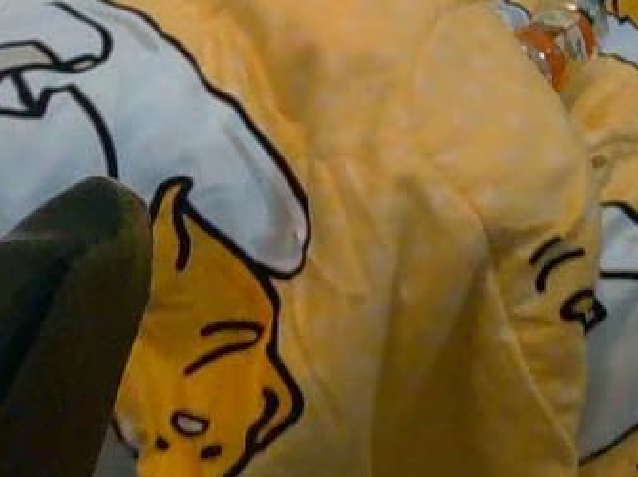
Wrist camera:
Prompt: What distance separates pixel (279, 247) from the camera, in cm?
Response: Around 41.0 cm.

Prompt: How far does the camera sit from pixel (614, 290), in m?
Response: Around 0.424 m.

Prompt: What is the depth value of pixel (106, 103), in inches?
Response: Around 16.4 in.

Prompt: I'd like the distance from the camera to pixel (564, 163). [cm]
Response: Around 37.5 cm.

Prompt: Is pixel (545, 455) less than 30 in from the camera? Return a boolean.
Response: True

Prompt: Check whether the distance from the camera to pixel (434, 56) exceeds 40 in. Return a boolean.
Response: False

